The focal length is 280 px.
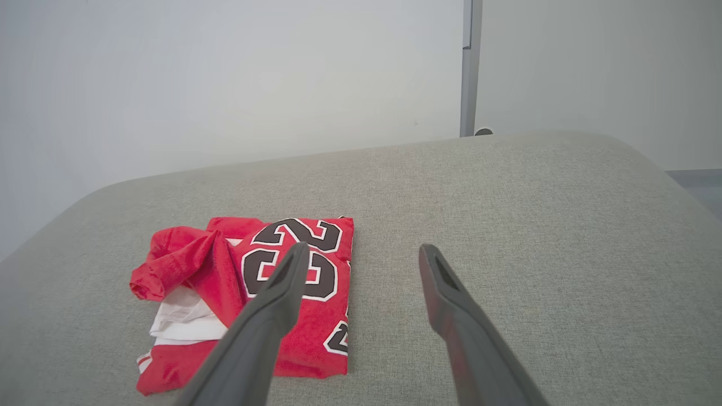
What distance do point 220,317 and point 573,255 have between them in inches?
12.11

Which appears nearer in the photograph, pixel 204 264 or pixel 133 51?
pixel 204 264

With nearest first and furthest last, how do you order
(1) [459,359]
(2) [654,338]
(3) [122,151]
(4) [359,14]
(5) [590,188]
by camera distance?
(1) [459,359]
(2) [654,338]
(5) [590,188]
(4) [359,14]
(3) [122,151]

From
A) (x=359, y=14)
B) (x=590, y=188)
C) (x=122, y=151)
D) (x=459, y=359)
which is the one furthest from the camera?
(x=122, y=151)

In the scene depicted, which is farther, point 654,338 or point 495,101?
point 495,101

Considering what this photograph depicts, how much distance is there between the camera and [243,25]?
57.1cm

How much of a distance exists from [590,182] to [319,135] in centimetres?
57.0

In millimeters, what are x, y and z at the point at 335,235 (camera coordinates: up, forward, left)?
(-12, 263, 25)

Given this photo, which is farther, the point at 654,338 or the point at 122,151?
the point at 122,151

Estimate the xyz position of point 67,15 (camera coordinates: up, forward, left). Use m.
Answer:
(0.472, 0.583, 0.670)

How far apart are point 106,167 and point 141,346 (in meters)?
0.887

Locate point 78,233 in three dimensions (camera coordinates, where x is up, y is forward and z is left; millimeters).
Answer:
(-19, 458, 485)

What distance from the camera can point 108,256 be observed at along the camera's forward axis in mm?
379

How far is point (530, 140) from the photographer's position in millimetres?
418

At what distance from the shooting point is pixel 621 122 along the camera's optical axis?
634 millimetres

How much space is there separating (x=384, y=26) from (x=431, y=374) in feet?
1.990

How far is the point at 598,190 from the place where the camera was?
0.304 meters

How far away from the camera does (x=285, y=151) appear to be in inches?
29.48

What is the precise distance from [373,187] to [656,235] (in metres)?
0.295

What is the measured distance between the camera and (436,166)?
0.395m

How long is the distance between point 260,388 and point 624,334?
10.05 inches

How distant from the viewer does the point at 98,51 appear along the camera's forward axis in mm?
631

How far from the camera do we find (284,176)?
17.84 inches
